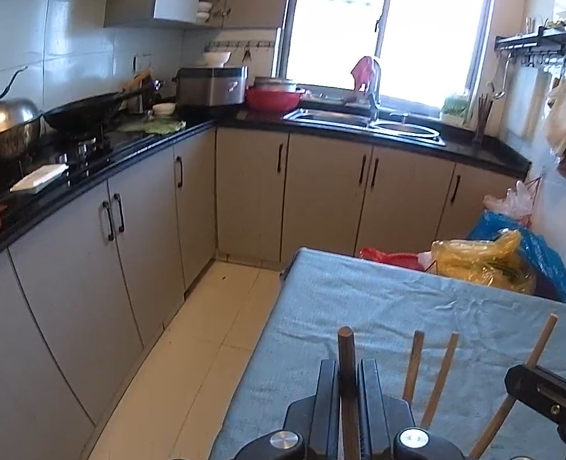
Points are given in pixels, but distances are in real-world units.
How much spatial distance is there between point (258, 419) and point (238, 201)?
1.453 metres

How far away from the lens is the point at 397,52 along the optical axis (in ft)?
5.892

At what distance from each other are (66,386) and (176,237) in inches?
30.73

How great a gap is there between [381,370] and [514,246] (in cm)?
70.7

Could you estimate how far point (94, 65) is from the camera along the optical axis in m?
1.335

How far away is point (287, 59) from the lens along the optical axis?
6.541ft

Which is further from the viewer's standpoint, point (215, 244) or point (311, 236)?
point (215, 244)

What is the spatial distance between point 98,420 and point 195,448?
13.97 inches

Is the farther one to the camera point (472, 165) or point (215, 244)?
point (215, 244)

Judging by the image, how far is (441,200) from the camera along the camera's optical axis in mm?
1453

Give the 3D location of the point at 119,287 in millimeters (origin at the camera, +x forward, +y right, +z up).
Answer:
(1074, -554, -171)

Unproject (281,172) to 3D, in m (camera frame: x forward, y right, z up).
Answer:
(1.614, -0.011, 0.266)

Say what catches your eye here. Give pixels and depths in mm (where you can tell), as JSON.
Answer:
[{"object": "blue cloth table", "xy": [409, 308], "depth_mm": 534}, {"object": "dark wooden chopstick", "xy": [349, 410]}]

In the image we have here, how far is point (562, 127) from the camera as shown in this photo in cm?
84.7

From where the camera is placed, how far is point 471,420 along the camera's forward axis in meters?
0.337

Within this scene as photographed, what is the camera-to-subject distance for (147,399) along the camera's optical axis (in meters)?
1.101

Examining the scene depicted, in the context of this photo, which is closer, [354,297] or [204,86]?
[354,297]

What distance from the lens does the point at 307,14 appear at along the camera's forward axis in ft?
6.107
